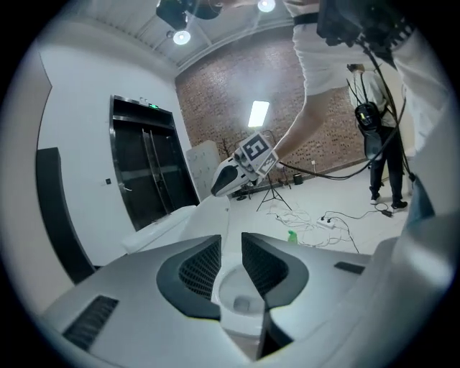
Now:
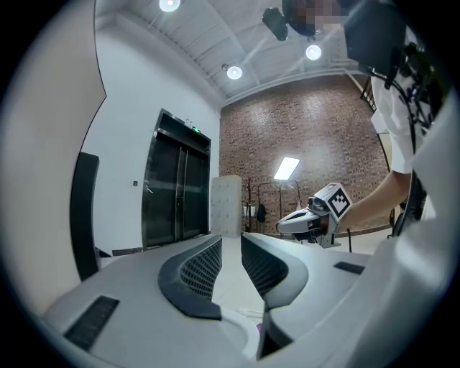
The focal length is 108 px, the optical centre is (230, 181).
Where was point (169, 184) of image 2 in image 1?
[144, 170]
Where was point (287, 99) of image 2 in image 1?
[244, 53]
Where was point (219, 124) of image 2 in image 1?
[176, 95]
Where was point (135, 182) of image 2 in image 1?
[107, 180]
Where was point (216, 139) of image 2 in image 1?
[177, 111]
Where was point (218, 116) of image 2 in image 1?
[173, 86]
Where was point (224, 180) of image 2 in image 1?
[199, 150]
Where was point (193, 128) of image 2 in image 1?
[150, 105]
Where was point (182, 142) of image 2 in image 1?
[142, 123]
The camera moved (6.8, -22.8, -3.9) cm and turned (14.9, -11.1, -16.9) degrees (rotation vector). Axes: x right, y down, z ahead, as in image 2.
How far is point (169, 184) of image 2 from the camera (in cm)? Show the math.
In image 1: (144, 170)
Lens distortion: too large to triangulate
Estimated depth: about 248.1 cm
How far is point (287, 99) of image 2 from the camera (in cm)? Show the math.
In image 1: (244, 53)
Lens distortion: too large to triangulate
Estimated depth: about 300.6 cm
